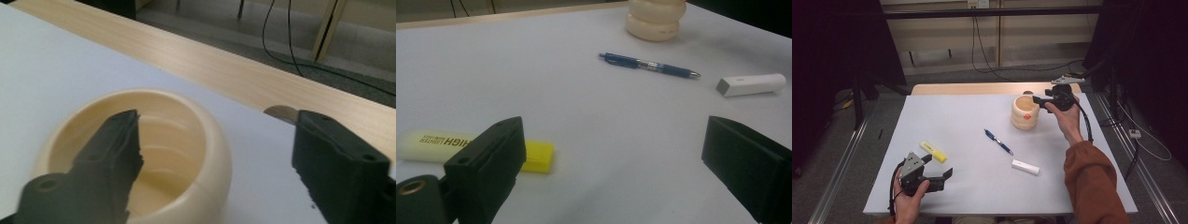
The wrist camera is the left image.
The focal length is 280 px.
Question: Can you tell me whether the spot at column 130, row 137 or the spot at column 151, row 196 is closer to the camera? Reply in plain English.
Answer: Going with the spot at column 130, row 137.

Question: For the spot at column 80, row 136 and the spot at column 132, row 124, which is farther from the camera? Reply in plain English.
Answer: That would be the spot at column 80, row 136.

Question: What's the distance to the spot at column 317, row 64 from the camera position (cm)? Reply in plain English.
Answer: The spot at column 317, row 64 sits about 138.3 centimetres away.

Question: Checking: how far is the spot at column 347, row 211 from my camera right now (cm)? Reply in plain English.
Answer: It's roughly 7.3 centimetres from the lens.

Question: Work out how far the spot at column 326, row 138 is from the camera's viewpoint. Give it in cm. Reply in plain English.
Answer: Its depth is about 8.1 centimetres.

Question: Based on this photo, what's the distance between the spot at column 151, row 196 and the spot at column 317, row 64 (cm)? Reply in plain English.
Answer: About 135.8 centimetres apart.

